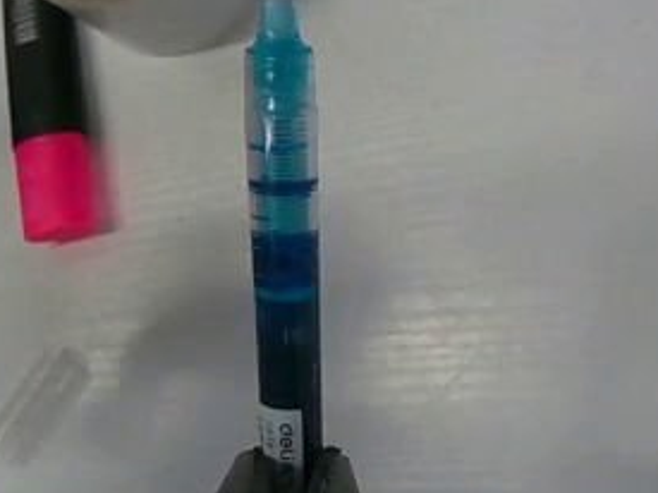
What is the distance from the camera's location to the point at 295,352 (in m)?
0.13

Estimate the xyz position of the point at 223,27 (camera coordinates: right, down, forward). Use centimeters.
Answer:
(-3.4, -6.9, 31.1)

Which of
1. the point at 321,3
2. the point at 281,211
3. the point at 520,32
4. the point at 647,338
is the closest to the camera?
the point at 281,211

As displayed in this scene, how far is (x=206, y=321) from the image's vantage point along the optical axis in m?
0.31

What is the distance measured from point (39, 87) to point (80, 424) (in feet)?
0.38

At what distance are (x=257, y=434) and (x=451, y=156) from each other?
10.5cm

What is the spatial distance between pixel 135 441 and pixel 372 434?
0.08m

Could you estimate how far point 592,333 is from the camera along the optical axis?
266 mm

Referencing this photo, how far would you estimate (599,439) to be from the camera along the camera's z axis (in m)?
0.26

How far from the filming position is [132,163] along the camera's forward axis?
324mm

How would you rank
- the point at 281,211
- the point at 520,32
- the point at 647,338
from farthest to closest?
the point at 520,32 → the point at 647,338 → the point at 281,211

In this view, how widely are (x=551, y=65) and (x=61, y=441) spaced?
201 mm

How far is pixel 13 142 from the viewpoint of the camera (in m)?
0.33

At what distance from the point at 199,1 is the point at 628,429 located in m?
0.18

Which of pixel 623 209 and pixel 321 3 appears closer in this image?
pixel 623 209

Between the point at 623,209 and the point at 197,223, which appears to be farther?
the point at 197,223

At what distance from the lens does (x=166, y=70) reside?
1.063 feet

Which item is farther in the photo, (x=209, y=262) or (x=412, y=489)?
(x=209, y=262)

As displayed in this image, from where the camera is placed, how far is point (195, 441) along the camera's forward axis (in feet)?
0.99

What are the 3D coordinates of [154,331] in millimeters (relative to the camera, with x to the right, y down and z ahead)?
(-58, 29, 313)

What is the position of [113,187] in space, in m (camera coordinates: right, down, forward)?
(-0.073, -0.019, 0.325)

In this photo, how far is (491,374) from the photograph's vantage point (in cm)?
27.4

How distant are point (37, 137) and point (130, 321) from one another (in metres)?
0.07
